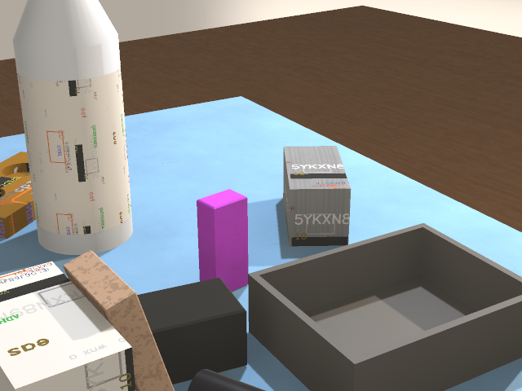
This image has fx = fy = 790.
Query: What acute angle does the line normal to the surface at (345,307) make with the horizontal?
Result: 90°
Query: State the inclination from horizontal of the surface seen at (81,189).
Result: 90°
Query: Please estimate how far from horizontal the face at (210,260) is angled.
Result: 90°
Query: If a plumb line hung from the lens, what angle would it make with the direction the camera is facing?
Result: 66°
